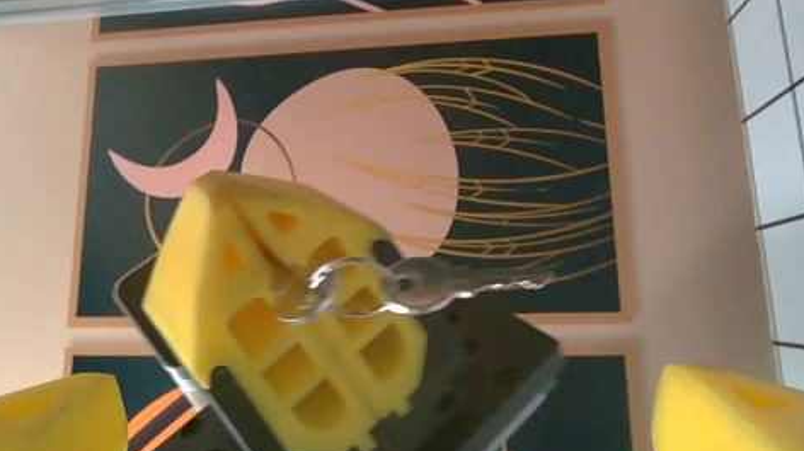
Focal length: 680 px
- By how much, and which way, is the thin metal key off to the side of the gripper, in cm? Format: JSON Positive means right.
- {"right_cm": 0.9}
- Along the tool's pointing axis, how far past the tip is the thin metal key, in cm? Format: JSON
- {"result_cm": 5.0}
